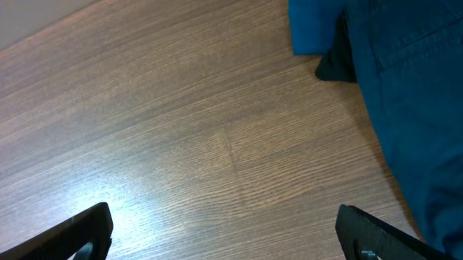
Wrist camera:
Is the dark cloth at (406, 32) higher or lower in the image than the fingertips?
The dark cloth at (406, 32) is higher in the image.
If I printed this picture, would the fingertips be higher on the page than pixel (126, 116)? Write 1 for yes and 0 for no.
0.
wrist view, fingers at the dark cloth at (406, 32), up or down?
The answer is up.
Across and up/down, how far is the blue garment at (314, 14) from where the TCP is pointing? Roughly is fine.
10cm right and 8cm up, roughly.
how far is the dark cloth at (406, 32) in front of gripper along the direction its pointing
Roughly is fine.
Around 17cm to go.
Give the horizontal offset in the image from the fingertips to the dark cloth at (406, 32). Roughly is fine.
Looks like 17cm right.
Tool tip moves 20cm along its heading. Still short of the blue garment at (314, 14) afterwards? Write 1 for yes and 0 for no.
1
